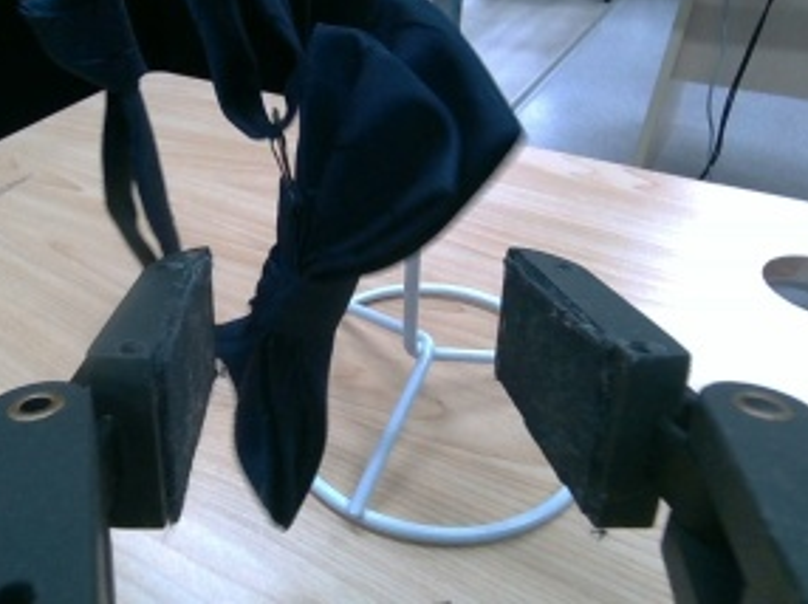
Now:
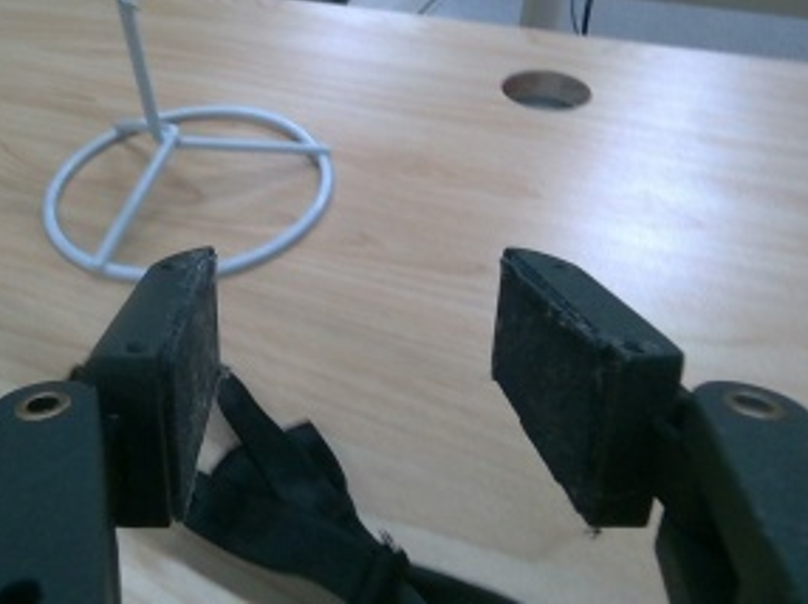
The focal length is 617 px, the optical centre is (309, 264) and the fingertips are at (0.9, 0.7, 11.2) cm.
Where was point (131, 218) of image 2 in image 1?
[387, 450]
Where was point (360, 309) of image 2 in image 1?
out of view
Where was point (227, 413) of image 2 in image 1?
out of view
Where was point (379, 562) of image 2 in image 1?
out of view
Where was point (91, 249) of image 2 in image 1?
[346, 487]
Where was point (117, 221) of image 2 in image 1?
[375, 454]
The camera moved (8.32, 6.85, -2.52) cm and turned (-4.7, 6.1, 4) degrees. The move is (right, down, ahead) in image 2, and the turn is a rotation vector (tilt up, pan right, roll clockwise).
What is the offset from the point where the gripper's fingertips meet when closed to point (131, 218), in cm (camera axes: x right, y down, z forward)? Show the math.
In image 1: (387, 450)
Lens distortion: small
With the camera's turn undone = (387, 450) rotated by (4.7, -6.1, -4) degrees = (331, 391)
Parallax in x = 331 - 131 = 200 px
Pixels from centre = 331 - 309 = 22 px
Depth = (focal length * move right - pixels from centre * move ahead) / parallax = (617 * 8.32 - 22 * (-2.52)) / 200 = (5133.44 - (-55.44)) / 200 = 5188.88 / 200 = 25.9 cm
Right of the camera = (x - centre x) * depth / focal length = (131 - 309) * 25.9 / 617 = -7.5 cm
Down from the camera = (y - centre y) * depth / focal length = (218 - 264) * 25.9 / 617 = -1.9 cm
Offset = (right, down, depth) - fingertips = (-7.5, -1.9, 25.9) - (0.9, 0.7, 11.2) = (-8.4, -2.6, 14.7) cm
Would closing now pinch that exact spot? no
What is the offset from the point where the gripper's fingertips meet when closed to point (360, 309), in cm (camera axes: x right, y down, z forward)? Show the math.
In image 1: out of view, so can't triangulate
Depth by eye ~ 23.4 cm
Right of the camera = (x - centre x) * depth / focal length = (360 - 309) * 23.4 / 617 = 1.9 cm
Down from the camera = (y - centre y) * depth / focal length = (309 - 264) * 23.4 / 617 = 1.7 cm
Offset = (right, down, depth) - fingertips = (1.9, 1.7, 23.4) - (0.9, 0.7, 11.2) = (1.0, 1.0, 12.2) cm
Would closing now pinch that exact spot? no
